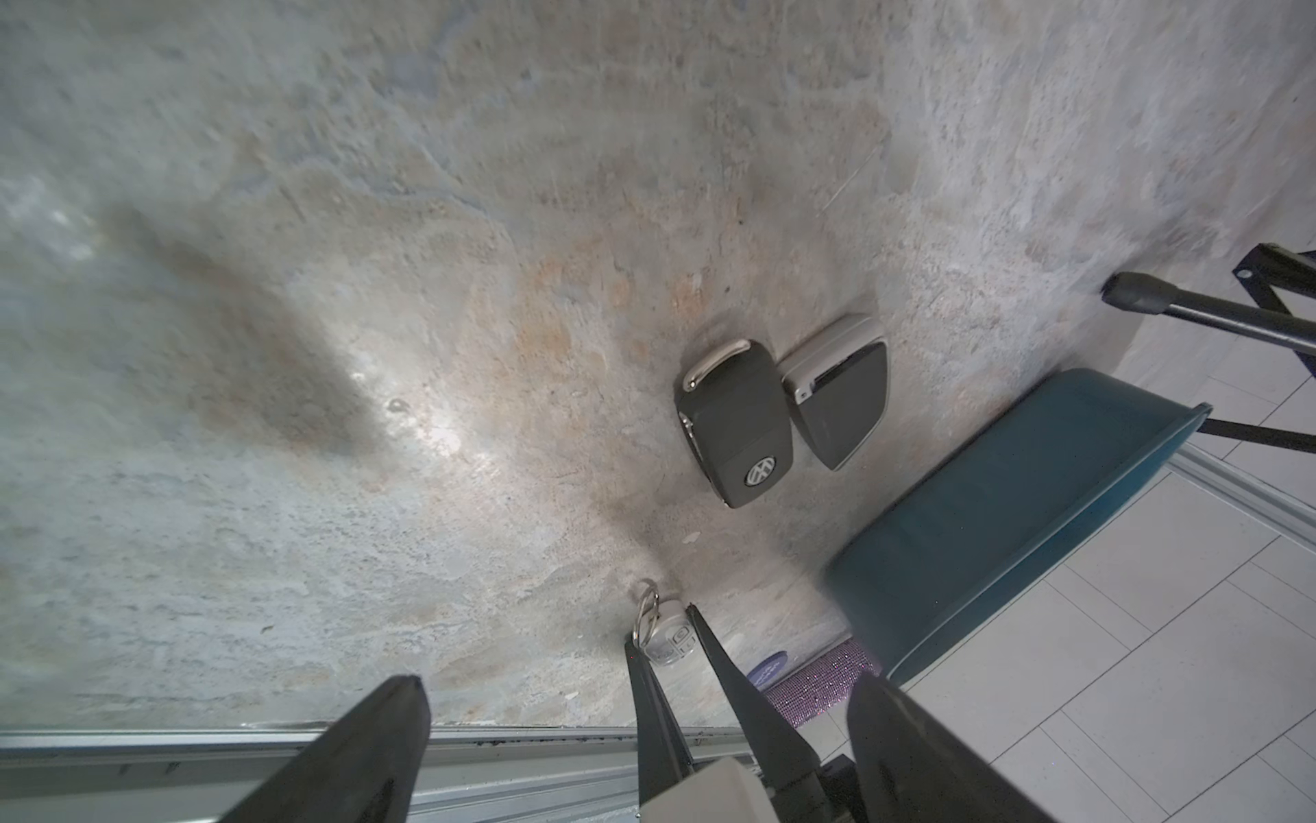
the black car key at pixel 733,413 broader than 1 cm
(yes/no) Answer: yes
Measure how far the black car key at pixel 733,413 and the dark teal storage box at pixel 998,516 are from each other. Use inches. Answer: 8.9
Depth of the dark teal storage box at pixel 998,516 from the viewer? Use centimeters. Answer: 26.5
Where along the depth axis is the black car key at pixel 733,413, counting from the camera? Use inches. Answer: 5.4
